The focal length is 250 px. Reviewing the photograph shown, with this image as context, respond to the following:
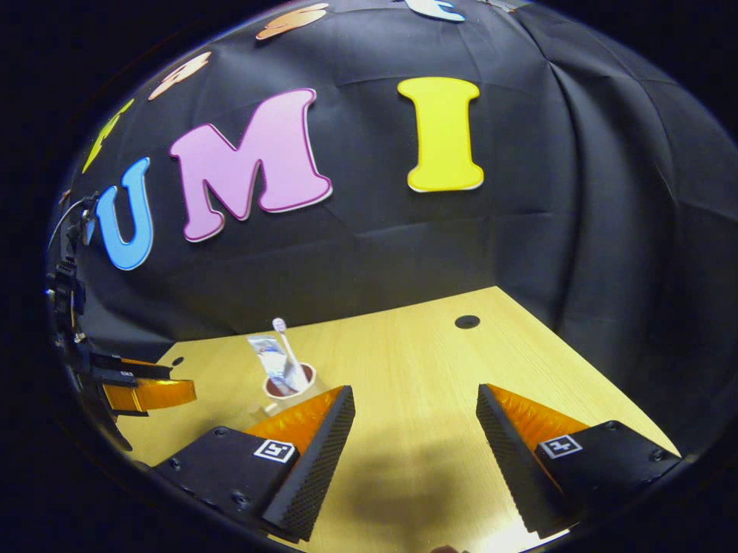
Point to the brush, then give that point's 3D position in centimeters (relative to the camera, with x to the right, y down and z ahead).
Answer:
[280,326], at (-12.4, 7.7, 32.0)

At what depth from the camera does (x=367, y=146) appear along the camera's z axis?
0.429m

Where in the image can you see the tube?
[266, 352]

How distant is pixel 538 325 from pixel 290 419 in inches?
18.56

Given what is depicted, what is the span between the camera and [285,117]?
384 millimetres

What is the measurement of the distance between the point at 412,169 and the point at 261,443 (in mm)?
517

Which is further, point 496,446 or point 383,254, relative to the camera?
point 383,254

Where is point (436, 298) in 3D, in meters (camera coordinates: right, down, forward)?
(0.172, 0.064, 0.614)

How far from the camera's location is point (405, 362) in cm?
40.6

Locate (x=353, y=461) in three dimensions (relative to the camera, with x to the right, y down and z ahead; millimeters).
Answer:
(-31, 259, 225)

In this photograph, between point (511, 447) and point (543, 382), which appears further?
point (543, 382)

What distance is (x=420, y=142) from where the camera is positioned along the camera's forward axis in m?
0.425

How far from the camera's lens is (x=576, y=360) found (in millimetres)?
267

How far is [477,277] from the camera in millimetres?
586

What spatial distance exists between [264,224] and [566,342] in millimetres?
831

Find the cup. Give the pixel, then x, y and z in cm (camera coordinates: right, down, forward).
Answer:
(287, 386), at (-11.6, 16.7, 29.4)

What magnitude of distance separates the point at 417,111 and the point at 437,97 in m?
0.064

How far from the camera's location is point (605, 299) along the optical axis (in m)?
0.391

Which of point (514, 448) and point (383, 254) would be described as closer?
point (514, 448)

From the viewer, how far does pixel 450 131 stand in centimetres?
41.2
